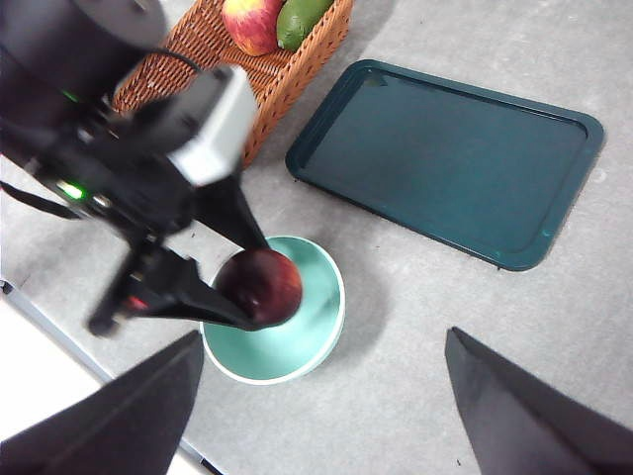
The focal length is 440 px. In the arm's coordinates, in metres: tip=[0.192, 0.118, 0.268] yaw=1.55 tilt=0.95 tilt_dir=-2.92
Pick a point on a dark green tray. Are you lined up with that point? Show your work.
Dark green tray: pixel (478, 168)
Going straight down, the gripper lands at: (428, 442)
Offset right in the image ≈ 0.072 m
Offset up in the image ≈ 0.225 m
Image right, in the arm's axes = (cos(yaw), sin(yaw)) = (cos(1.55), sin(1.55)) = (0.021, 1.000)
Image up, in the arm's axes = (-sin(yaw), cos(yaw)) = (-1.000, 0.021)
Move = offset right × image right + offset up × image up = 0.072 × (0.021, 1.000) + 0.225 × (-1.000, 0.021) = (-0.223, 0.077) m
Target = tip + move = (0.192, 0.118) + (-0.223, 0.077) = (-0.031, 0.195) m
Length of the move = √((-0.223)² + 0.077²) = 0.236 m
Lined up (within 0.02 m)? 0.236 ≥ 0.02, so no
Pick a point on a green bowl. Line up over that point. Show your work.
Green bowl: pixel (278, 353)
Going straight down, the gripper lands at: (428, 442)
Offset right in the image ≈ -0.116 m
Offset up in the image ≈ 0.071 m
Image right, in the arm's axes = (cos(yaw), sin(yaw)) = (cos(1.55), sin(1.55)) = (0.021, 1.000)
Image up, in the arm's axes = (-sin(yaw), cos(yaw)) = (-1.000, 0.021)
Move = offset right × image right + offset up × image up = -0.116 × (0.021, 1.000) + 0.071 × (-1.000, 0.021) = (-0.073, -0.115) m
Target = tip + move = (0.192, 0.118) + (-0.073, -0.115) = (0.119, 0.003) m
Length of the move = √((-0.073)² + (-0.115)²) = 0.136 m
Lined up before the move (within 0.02 m)? 0.136 ≥ 0.02, so no
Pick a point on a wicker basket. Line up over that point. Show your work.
Wicker basket: pixel (280, 74)
Going straight down, the gripper lands at: (428, 442)
Offset right in the image ≈ -0.099 m
Offset up in the image ≈ 0.330 m
Image right, in the arm's axes = (cos(yaw), sin(yaw)) = (cos(1.55), sin(1.55)) = (0.021, 1.000)
Image up, in the arm's axes = (-sin(yaw), cos(yaw)) = (-1.000, 0.021)
Move = offset right × image right + offset up × image up = -0.099 × (0.021, 1.000) + 0.330 × (-1.000, 0.021) = (-0.332, -0.092) m
Target = tip + move = (0.192, 0.118) + (-0.332, -0.092) = (-0.140, 0.026) m
Length of the move = √((-0.332)² + (-0.092)²) = 0.345 m
Lined up before the move (within 0.02 m)? 0.345 ≥ 0.02, so no
